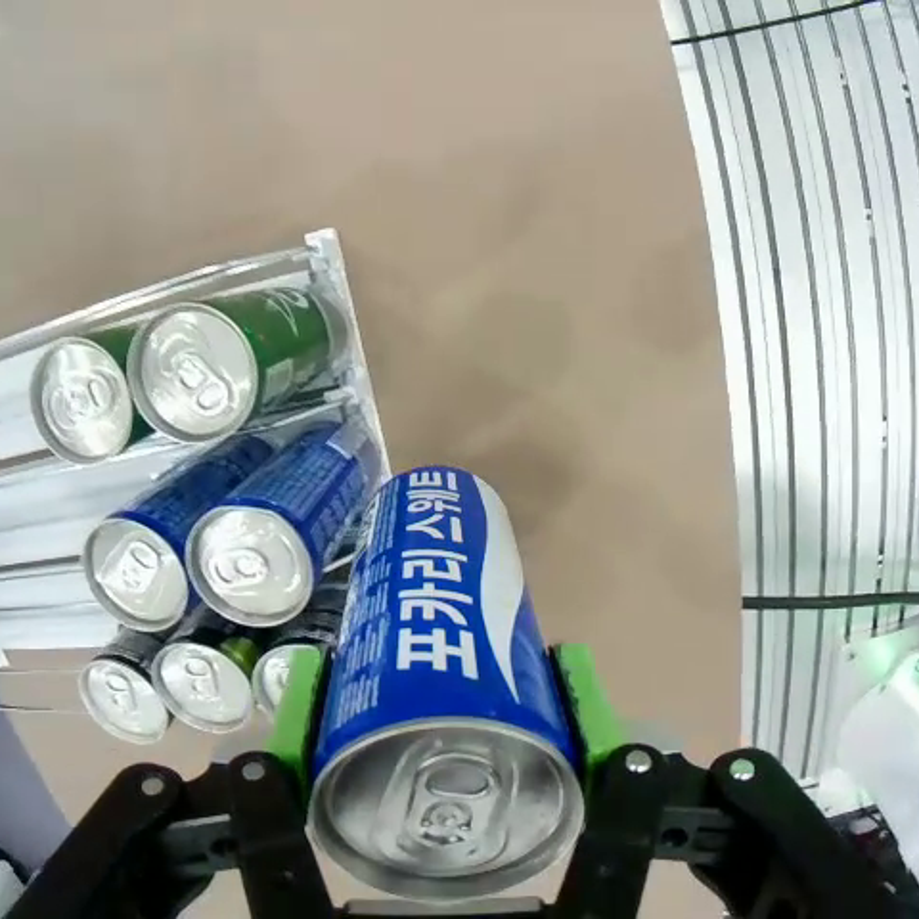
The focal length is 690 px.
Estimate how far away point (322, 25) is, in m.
0.318
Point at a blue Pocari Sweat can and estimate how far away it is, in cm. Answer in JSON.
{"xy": [445, 795], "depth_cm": 10.8}
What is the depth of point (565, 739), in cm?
11.2
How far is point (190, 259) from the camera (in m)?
0.363
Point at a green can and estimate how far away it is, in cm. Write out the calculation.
Position in the image: (215, 362)
Endpoints: (205, 304), (266, 408)
Size in the image = √((266 − 205)² + (408 − 304)²) = 121 px
Actual size ≈ 4.4 cm
Depth = focal length × actual size ÷ size in the image = 690 × 4.4 ÷ 121 = 25.1 cm
